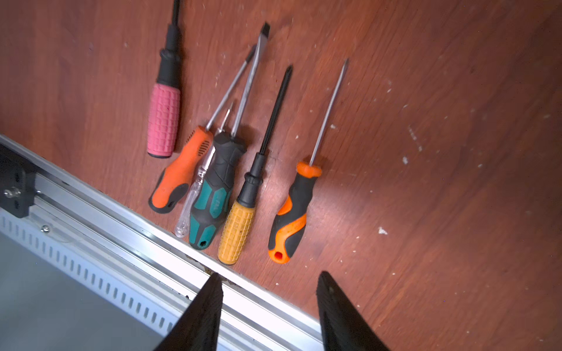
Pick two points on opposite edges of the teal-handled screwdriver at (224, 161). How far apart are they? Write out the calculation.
True size ≈ 17.5 cm
Edge pixels: (196, 249), (269, 26)
Size in the image = √((269 - 196)² + (249 - 26)²) = 235 px
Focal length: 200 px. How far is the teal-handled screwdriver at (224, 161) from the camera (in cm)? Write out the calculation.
Distance from the camera = focal length × true size / size in the image = 200 × 17.5 / 235 = 14.9 cm
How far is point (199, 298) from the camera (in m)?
0.08
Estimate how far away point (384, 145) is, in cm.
14.6
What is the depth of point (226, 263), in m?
0.17
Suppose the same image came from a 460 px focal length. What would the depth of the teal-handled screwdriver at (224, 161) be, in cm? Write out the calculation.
Distance from the camera = focal length × true size / size in the image = 460 × 17.5 / 235 = 34.3 cm
